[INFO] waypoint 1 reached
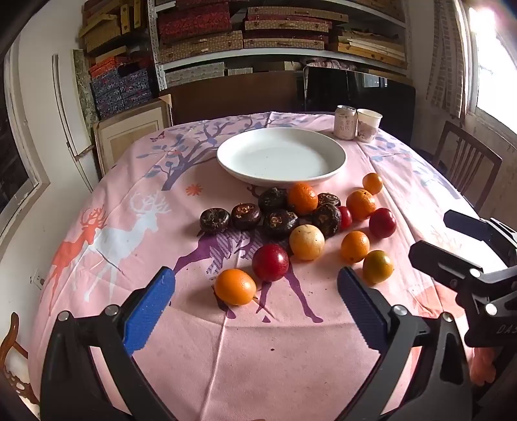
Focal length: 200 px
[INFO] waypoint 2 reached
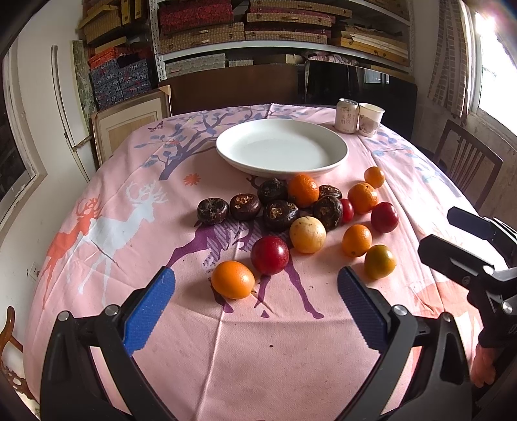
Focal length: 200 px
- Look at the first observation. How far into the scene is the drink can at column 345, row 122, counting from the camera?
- 45.2 cm
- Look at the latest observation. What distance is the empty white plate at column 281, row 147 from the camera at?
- 39.7 cm
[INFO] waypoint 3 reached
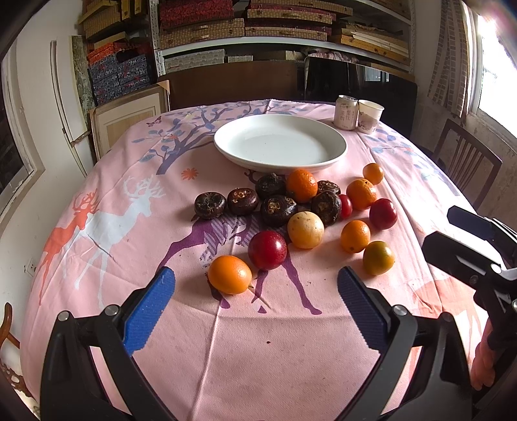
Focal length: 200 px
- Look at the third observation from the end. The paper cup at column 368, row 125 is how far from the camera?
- 43.0 cm
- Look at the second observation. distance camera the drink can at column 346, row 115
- 44.0 cm
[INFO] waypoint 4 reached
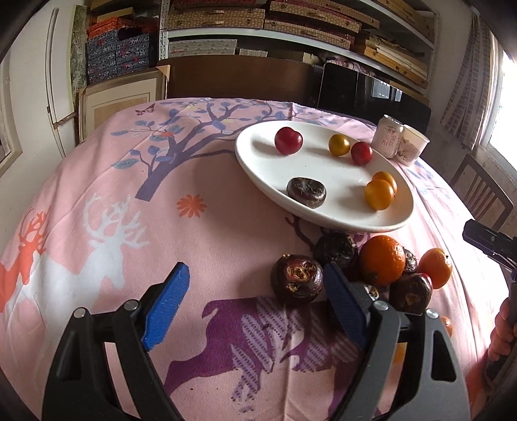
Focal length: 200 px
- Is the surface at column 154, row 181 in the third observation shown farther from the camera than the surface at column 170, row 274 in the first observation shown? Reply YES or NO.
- YES
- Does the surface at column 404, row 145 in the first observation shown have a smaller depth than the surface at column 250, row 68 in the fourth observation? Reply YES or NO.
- YES
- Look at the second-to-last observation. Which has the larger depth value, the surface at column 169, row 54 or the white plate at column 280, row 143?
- the surface at column 169, row 54
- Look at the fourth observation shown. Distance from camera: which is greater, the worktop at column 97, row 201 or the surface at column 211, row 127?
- the surface at column 211, row 127
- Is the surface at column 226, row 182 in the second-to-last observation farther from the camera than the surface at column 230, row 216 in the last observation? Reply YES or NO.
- YES
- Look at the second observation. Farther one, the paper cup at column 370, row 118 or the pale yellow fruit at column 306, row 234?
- the paper cup
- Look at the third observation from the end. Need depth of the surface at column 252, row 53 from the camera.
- 99.8 cm
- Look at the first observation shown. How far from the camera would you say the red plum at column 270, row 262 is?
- 19.2 cm
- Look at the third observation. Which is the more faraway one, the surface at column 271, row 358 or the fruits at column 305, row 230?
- the fruits at column 305, row 230
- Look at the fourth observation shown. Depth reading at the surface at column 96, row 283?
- 11.9 cm
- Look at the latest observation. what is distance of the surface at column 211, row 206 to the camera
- 20.1 cm
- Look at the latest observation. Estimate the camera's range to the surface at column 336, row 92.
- 91.5 cm
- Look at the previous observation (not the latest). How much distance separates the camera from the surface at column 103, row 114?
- 95.3 cm
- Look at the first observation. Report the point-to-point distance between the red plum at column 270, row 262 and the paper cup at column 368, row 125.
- 46.8 cm
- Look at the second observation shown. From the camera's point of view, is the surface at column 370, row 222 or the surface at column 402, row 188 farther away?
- the surface at column 402, row 188
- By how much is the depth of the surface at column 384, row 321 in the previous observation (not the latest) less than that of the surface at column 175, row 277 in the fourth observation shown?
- 3.9 cm
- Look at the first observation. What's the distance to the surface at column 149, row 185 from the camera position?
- 36.9 cm
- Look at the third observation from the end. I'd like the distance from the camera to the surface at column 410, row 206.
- 25.9 cm
